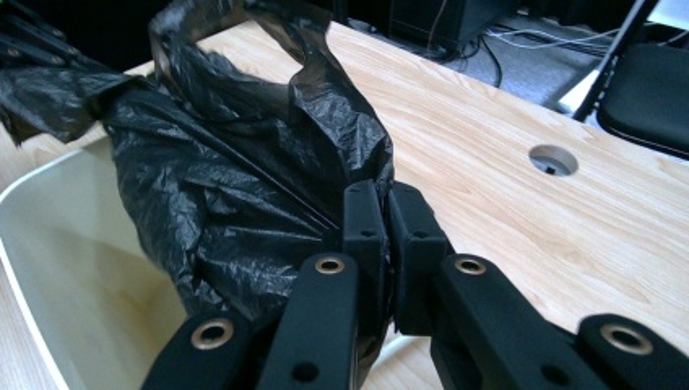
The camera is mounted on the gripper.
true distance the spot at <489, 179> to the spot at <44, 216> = 14.3 inches
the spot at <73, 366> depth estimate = 5.6 inches
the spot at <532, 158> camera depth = 15.3 inches
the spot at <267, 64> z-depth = 21.1 inches
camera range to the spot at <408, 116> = 17.4 inches
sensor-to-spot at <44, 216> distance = 7.7 inches
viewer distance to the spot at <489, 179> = 14.5 inches
